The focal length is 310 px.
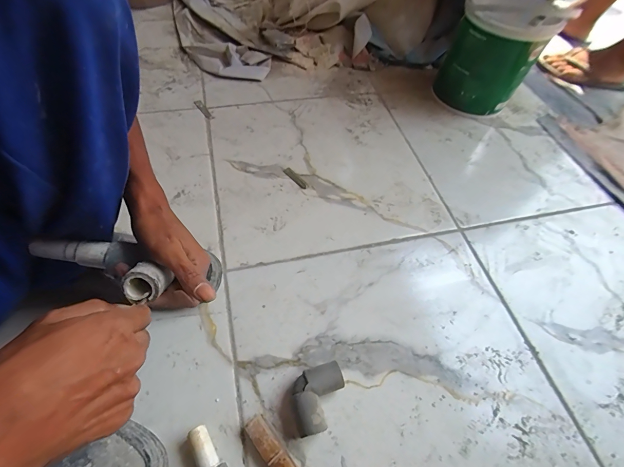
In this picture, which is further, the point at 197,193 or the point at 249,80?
the point at 249,80

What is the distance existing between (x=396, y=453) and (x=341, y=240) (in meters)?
0.290

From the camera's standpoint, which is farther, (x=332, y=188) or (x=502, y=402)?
(x=332, y=188)

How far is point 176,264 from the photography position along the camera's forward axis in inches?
10.53

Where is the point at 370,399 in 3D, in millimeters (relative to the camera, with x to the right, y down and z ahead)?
(72, 208, 398)

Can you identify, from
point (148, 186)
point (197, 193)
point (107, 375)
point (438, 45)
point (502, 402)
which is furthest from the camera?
point (438, 45)

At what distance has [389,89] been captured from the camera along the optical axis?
29.96 inches

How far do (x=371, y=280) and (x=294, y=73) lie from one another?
55.8cm

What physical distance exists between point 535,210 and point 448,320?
0.979 feet

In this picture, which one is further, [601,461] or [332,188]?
[332,188]

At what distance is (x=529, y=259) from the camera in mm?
531

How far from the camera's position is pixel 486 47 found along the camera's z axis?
60.7cm

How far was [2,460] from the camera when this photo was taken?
0.452ft

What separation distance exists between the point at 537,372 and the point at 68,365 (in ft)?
1.728

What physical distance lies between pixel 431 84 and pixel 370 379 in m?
0.686

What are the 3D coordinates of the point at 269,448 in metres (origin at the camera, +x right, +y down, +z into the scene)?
(-0.048, 0.238, 0.346)

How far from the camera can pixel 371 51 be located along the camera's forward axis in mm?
805

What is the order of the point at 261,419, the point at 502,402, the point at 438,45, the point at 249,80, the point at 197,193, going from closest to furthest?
1. the point at 261,419
2. the point at 502,402
3. the point at 197,193
4. the point at 249,80
5. the point at 438,45

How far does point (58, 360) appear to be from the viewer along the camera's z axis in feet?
0.543

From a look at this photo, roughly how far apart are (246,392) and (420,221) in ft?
1.276

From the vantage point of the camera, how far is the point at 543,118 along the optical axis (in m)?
0.729

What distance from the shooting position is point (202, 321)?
1.403ft

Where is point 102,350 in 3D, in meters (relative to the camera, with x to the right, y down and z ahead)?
(-0.126, 0.070, 0.181)
